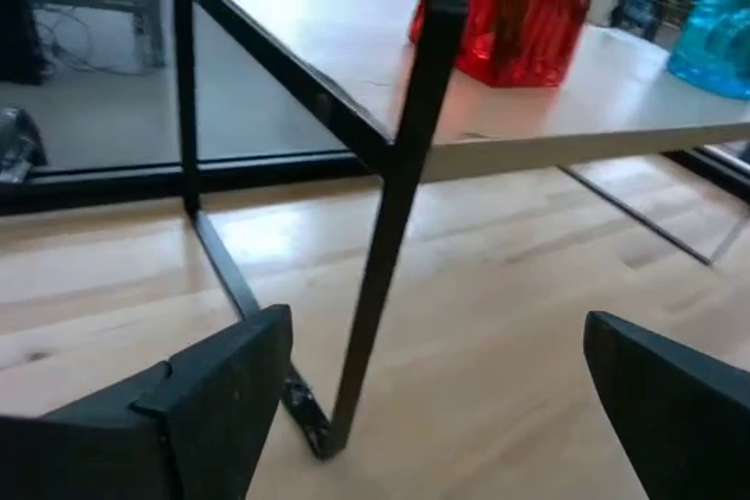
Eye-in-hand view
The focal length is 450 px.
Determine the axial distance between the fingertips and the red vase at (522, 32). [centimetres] 8 cm
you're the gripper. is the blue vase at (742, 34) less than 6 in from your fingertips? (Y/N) N
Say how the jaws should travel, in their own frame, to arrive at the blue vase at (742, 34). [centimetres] 20 cm to the right / 9 cm up / 21 cm forward
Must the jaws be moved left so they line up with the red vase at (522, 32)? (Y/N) N
